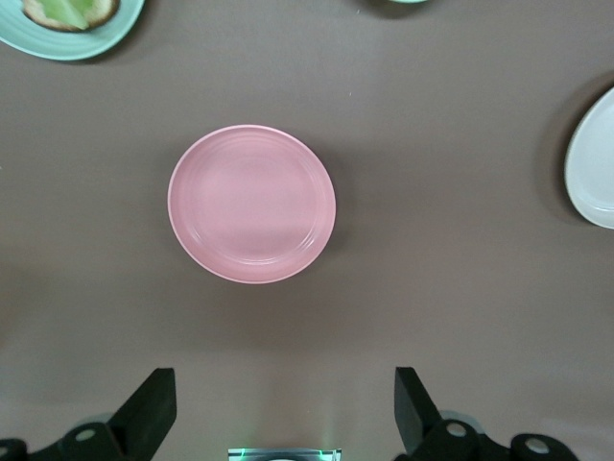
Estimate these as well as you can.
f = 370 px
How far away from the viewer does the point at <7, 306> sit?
approx. 50.6 cm

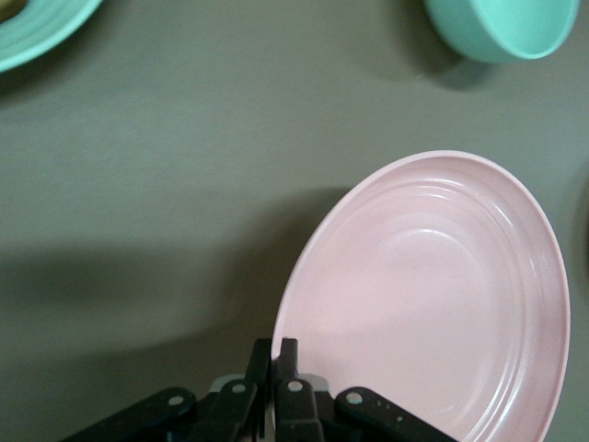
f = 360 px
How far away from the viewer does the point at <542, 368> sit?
approx. 21.8 cm

